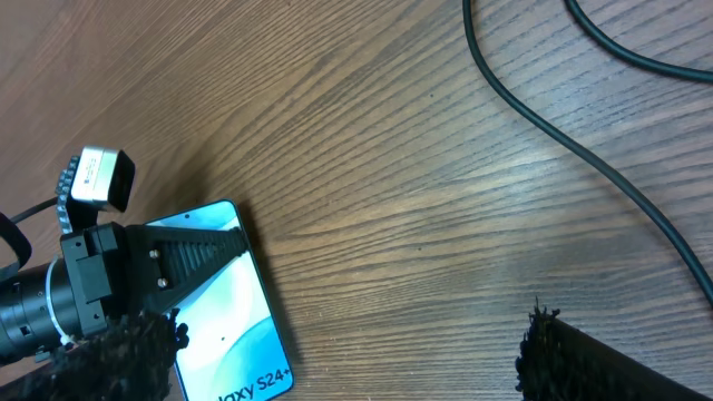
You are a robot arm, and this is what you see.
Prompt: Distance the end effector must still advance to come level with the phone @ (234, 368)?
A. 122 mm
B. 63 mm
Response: A.

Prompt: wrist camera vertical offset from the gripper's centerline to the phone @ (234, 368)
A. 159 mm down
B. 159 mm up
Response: A.

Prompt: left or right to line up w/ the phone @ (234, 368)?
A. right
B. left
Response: B.

